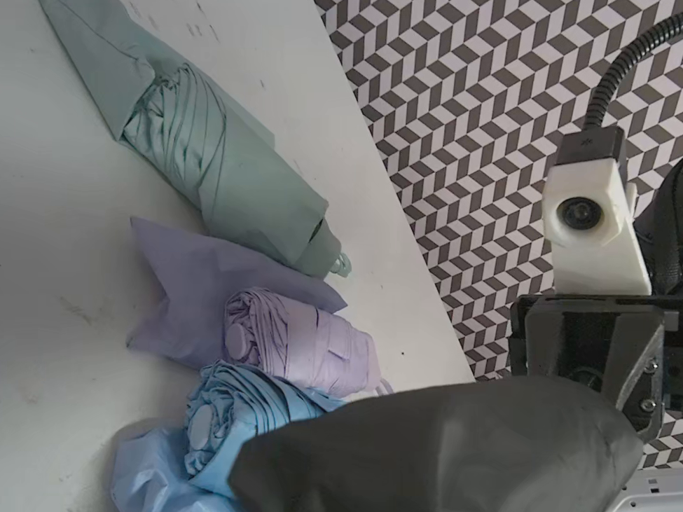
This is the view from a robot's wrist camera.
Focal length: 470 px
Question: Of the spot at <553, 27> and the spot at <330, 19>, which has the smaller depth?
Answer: the spot at <553, 27>

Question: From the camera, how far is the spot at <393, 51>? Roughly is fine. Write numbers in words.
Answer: seventy centimetres

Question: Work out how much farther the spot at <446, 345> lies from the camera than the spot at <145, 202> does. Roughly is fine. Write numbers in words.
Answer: thirty-five centimetres

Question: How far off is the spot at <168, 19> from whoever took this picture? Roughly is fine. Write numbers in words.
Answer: forty-two centimetres

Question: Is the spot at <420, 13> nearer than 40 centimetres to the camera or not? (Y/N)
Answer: N

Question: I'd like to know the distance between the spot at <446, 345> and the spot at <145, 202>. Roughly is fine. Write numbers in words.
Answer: forty-eight centimetres

